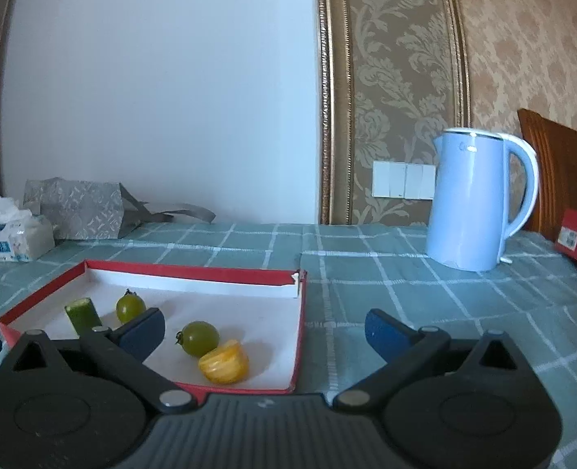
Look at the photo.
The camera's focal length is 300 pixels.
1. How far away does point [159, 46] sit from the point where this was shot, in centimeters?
71.3 cm
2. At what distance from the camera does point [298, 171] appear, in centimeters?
81.7 cm
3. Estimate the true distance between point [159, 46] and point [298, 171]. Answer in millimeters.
563 mm
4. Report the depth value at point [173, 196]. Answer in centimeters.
84.0 cm
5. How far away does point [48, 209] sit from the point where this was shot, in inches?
20.1 in
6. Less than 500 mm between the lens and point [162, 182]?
no
